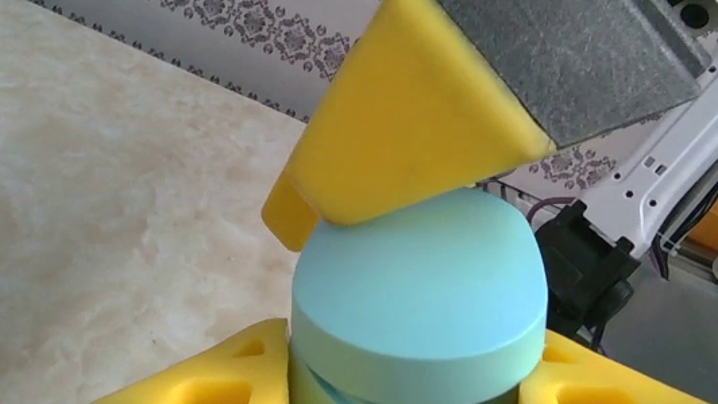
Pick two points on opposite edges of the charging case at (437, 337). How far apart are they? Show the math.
Real size ≈ 3.7 cm
Edge pixels: (292, 337), (544, 337)
Apparent size = 544 − 292 = 252 px
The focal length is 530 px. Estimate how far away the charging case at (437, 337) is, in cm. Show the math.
Distance = focal length × real size ÷ apparent size = 530 × 3.7 ÷ 252 = 7.8 cm
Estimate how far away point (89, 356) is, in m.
0.334
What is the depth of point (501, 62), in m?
0.079
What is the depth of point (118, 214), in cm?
44.1
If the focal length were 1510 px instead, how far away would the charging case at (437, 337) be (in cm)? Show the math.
Distance = focal length × real size ÷ apparent size = 1510 × 3.7 ÷ 252 = 22.2 cm
